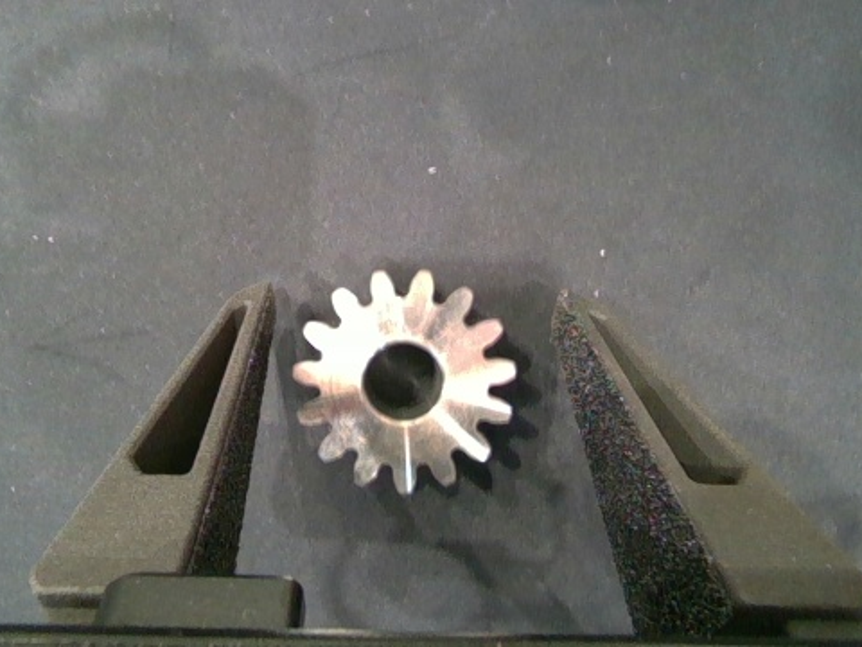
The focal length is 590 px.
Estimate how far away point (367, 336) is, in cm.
11.1
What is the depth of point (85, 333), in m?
0.137
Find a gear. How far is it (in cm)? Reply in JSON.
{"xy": [403, 376], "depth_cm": 13.2}
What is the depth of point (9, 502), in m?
0.138
